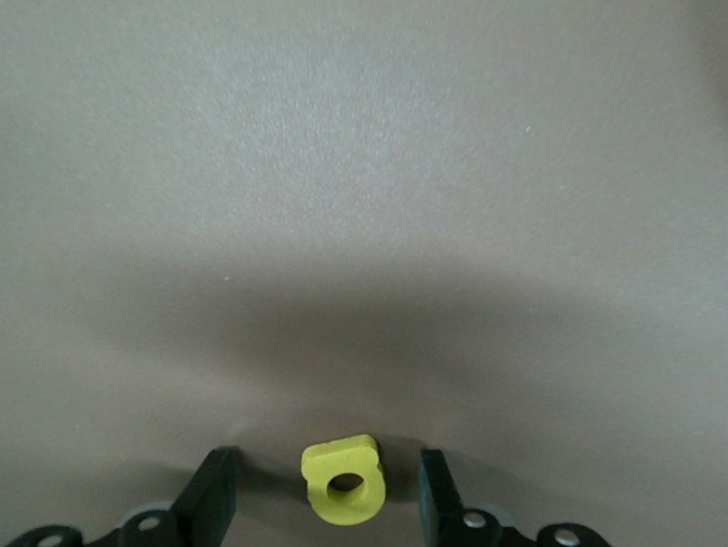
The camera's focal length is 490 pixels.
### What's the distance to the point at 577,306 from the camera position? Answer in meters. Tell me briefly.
The point at 577,306 is at a depth of 0.149 meters.

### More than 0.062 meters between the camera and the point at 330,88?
Yes

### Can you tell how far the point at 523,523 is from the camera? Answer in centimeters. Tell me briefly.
Seen from the camera, the point at 523,523 lies at a depth of 15.6 centimeters.

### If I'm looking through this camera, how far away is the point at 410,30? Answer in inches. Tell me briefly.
The z-distance from the camera to the point at 410,30 is 5.5 inches.

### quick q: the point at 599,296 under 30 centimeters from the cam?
Yes

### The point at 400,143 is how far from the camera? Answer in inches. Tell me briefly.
The camera is separated from the point at 400,143 by 5.6 inches.

